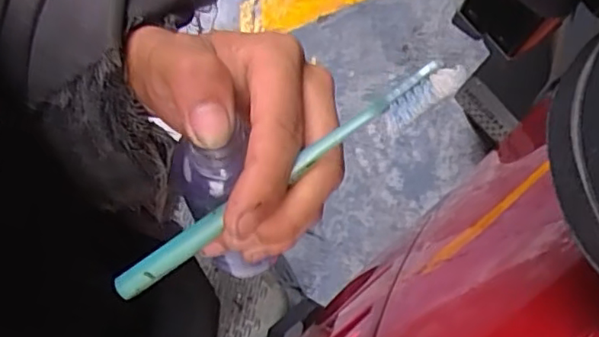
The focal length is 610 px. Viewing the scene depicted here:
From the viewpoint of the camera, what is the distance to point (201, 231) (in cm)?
27.1

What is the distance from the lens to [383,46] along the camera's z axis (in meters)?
1.949

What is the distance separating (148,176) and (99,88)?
86mm

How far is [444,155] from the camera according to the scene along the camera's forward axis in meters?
1.831

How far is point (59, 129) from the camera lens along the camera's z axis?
375mm

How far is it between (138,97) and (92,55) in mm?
39

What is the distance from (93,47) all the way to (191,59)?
0.431 feet

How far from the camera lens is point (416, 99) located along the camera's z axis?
213mm

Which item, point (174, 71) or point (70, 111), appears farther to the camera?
point (70, 111)

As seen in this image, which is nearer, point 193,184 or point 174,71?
point 174,71

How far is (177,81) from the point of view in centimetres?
24.1

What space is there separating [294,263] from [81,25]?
1461 mm

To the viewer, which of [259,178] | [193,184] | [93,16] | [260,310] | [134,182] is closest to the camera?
[259,178]

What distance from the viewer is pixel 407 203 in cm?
179.2

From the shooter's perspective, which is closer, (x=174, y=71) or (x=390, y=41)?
(x=174, y=71)

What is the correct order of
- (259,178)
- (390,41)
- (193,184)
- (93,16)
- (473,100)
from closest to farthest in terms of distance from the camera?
(259,178) < (193,184) < (93,16) < (473,100) < (390,41)

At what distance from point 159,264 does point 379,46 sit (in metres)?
1.762

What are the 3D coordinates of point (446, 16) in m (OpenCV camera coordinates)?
(0.446, -0.462, 1.856)

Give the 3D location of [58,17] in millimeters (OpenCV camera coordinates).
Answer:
(-138, -86, 348)

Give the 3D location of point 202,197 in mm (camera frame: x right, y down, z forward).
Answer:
(-43, 13, 273)

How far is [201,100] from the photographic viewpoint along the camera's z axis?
23.8cm

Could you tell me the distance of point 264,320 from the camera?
3.612ft

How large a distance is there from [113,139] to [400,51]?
1.608m
